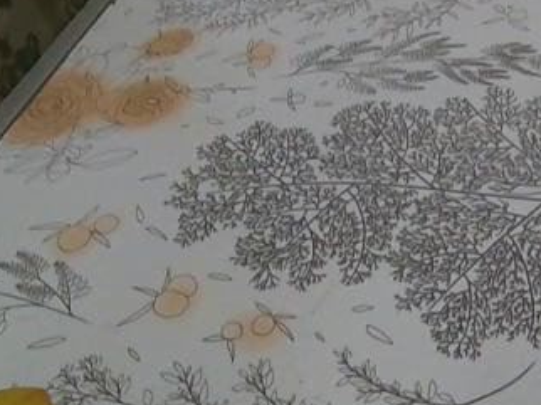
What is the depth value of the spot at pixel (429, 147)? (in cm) 22.0
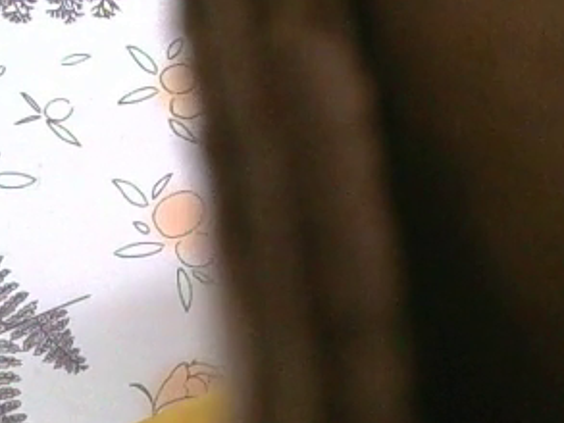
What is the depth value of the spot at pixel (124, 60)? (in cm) 19.6
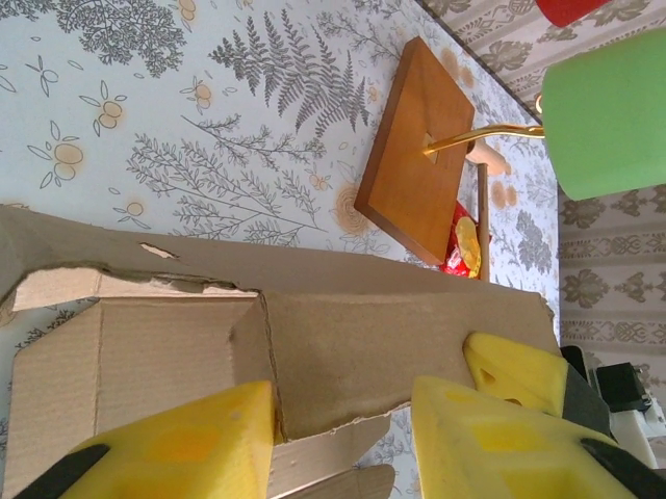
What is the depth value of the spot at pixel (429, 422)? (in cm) 7.9
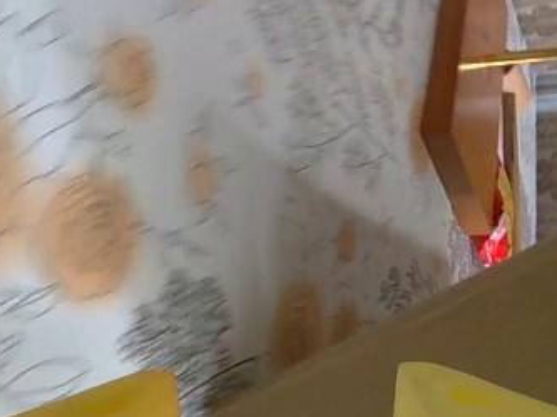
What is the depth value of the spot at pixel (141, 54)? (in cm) 15.6
